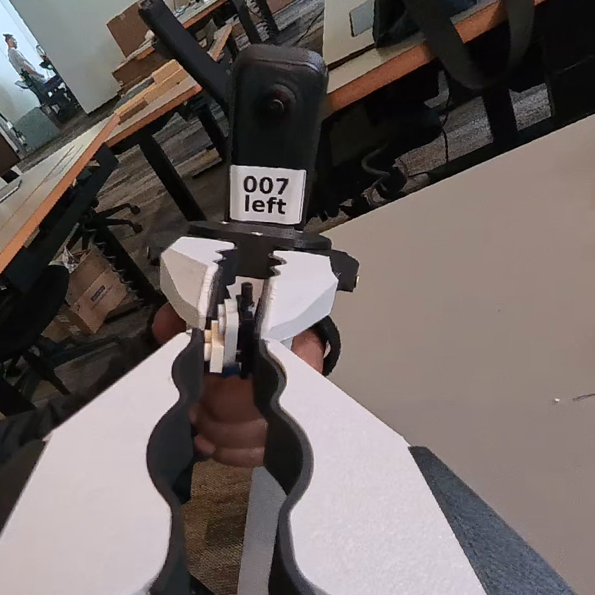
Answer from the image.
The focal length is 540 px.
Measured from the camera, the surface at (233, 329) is 139 millimetres away.
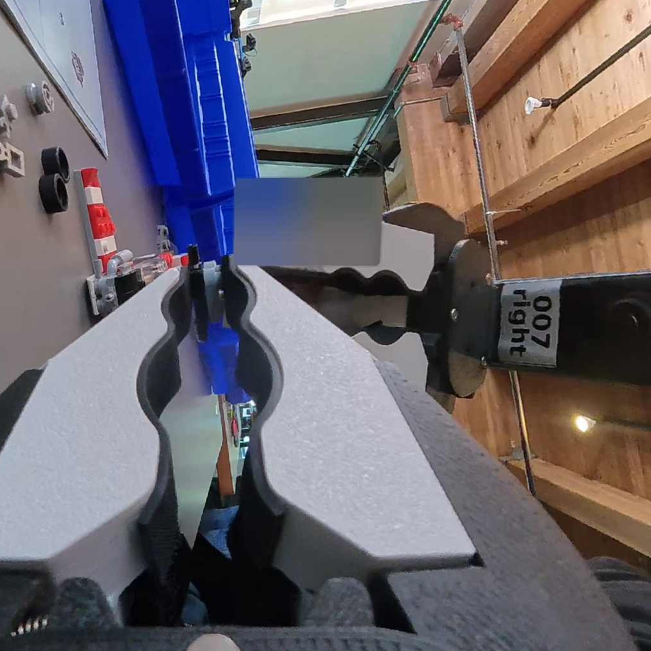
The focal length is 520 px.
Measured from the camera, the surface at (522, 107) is 4893 millimetres away.
